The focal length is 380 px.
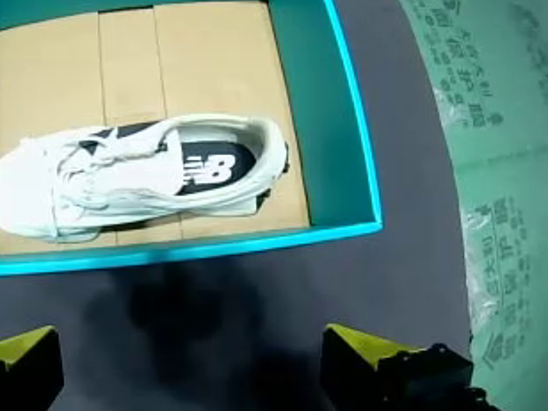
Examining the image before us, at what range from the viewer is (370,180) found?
0.298 meters

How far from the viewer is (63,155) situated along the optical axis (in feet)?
0.916

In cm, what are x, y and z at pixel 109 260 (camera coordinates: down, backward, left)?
(3.8, -23.2, 10.8)

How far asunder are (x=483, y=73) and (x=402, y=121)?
5.178ft

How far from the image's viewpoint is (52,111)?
13.64 inches

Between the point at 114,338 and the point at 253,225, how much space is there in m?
0.192

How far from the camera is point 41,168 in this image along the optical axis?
274 mm

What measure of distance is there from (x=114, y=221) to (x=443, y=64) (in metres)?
1.708

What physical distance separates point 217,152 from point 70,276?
201 millimetres

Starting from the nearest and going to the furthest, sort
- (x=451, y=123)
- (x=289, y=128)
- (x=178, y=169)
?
(x=178, y=169)
(x=289, y=128)
(x=451, y=123)

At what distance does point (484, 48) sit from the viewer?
168.4cm

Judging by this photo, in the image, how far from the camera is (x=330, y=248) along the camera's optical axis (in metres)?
0.433

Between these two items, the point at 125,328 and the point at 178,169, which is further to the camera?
the point at 125,328

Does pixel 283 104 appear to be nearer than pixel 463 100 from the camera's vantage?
Yes

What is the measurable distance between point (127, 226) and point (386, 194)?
311 mm

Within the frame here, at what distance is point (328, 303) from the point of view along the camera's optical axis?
42.7 cm

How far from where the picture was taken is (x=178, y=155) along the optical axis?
28.7cm

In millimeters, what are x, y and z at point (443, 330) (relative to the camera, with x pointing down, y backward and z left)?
(172, -479, -249)

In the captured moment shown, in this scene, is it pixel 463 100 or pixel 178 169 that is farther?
pixel 463 100

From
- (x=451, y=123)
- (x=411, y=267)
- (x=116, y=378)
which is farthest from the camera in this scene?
(x=451, y=123)

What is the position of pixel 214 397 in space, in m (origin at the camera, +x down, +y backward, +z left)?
(0.214, -0.378, 0.057)

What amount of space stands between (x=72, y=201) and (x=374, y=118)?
37.0 cm

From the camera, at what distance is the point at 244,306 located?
39.8 centimetres
